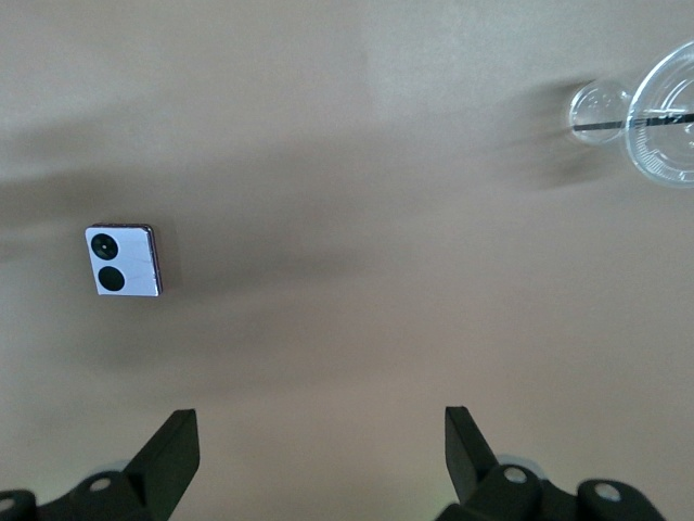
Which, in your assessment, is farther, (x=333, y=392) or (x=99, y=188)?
(x=333, y=392)

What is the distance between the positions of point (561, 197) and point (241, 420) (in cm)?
49.0

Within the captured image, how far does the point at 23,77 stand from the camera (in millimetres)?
437

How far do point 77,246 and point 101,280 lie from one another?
0.051 m

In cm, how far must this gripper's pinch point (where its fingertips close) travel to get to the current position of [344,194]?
32.2

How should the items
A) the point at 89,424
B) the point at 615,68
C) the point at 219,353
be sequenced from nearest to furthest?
1. the point at 615,68
2. the point at 219,353
3. the point at 89,424

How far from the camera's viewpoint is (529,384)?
0.524 m

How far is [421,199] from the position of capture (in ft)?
1.484

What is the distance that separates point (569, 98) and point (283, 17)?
0.289 metres

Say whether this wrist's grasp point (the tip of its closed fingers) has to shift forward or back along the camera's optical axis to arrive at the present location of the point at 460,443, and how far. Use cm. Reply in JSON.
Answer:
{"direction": "back", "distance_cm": 3.8}

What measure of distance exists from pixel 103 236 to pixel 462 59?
0.430m

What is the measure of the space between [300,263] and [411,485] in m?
0.366

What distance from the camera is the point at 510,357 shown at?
513mm

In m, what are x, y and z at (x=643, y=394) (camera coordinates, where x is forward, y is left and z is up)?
(0.519, -0.367, -0.165)

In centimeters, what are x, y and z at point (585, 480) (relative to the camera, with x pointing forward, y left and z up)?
(57.2, -32.4, -30.0)

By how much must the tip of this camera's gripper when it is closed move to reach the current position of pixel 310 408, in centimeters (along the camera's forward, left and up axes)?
(39.7, 4.1, -13.6)

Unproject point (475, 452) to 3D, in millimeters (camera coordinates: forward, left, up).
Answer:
(117, -35, -53)

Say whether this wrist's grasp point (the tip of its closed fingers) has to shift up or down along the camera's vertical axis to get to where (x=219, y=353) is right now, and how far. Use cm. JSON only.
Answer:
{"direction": "down", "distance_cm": 5.7}

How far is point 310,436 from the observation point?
578 mm

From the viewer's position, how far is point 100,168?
0.465 m

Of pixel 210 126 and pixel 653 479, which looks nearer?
pixel 210 126

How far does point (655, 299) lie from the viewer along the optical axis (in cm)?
47.4

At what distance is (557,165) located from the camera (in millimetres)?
430

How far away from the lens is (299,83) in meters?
0.420

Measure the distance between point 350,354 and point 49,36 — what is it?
0.471 m

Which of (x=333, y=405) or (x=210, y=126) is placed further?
(x=333, y=405)

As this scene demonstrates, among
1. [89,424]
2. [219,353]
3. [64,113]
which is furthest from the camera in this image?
[89,424]
